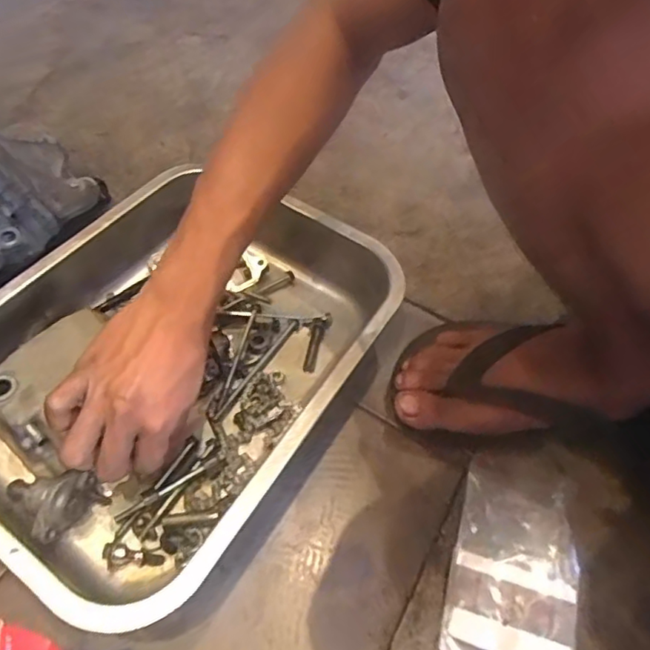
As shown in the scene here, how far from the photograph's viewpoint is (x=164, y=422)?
0.359 m

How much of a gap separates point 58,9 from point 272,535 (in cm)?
96.1

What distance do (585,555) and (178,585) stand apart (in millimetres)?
284

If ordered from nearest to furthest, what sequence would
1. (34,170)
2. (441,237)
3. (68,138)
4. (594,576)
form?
(594,576) → (34,170) → (441,237) → (68,138)

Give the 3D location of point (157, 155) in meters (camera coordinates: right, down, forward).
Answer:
(-0.206, -0.209, 0.655)

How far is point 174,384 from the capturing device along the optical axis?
1.194 feet

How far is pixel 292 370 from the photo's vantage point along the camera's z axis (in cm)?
49.3

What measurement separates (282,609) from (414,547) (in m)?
0.100

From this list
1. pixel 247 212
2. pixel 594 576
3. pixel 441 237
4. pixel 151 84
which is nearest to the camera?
pixel 247 212

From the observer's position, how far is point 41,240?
46.6cm

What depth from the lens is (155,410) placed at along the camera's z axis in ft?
1.172

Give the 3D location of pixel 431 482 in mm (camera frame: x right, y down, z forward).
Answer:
(80, 116, 450)

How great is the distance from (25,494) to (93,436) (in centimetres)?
8.9

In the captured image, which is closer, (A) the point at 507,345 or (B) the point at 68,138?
(A) the point at 507,345

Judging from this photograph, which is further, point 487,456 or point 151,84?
point 151,84

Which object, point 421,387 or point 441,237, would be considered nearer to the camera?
point 421,387

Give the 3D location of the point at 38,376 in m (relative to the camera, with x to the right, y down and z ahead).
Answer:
(-0.211, 0.036, 0.408)

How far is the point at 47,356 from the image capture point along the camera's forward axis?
420 millimetres

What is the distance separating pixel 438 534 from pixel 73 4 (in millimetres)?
1024

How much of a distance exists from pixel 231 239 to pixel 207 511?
195mm

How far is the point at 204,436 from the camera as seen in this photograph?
0.446 metres

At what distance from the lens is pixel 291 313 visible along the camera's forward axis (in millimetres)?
546

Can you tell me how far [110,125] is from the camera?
0.694 meters
